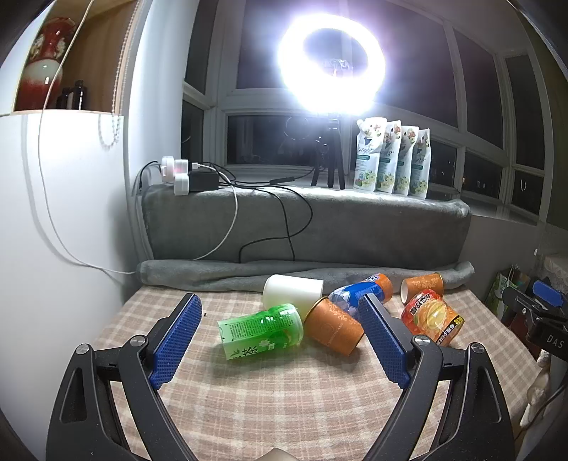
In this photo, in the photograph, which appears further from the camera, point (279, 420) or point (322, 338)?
point (322, 338)

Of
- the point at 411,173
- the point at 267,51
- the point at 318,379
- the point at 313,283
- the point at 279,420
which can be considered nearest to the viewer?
the point at 279,420

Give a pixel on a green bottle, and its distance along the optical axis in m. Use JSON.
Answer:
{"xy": [261, 332], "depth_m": 0.267}

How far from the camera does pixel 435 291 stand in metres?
0.34

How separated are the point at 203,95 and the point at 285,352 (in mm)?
1029

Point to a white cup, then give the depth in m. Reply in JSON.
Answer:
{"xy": [293, 292], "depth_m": 0.339}

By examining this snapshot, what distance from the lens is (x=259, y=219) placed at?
42.8cm

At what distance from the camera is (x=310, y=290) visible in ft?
1.09

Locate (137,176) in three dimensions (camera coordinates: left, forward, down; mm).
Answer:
(344, 434, -145)

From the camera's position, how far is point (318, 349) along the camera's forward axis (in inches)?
11.75

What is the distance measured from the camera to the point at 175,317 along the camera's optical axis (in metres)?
0.09

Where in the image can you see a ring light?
(332,66)

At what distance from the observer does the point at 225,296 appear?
41.2cm

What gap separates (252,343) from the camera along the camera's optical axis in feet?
0.85

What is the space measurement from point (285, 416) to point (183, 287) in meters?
0.32

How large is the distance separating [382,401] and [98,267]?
535mm

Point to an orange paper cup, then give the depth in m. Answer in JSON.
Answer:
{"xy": [334, 328], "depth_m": 0.276}

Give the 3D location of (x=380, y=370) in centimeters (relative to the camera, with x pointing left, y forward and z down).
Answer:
(-14.6, 24.8, 19.3)

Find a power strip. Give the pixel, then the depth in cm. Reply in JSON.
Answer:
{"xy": [185, 176], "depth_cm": 39.6}

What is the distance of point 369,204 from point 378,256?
0.12 m

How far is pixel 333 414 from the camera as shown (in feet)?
0.62

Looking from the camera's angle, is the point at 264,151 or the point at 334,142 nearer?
the point at 334,142
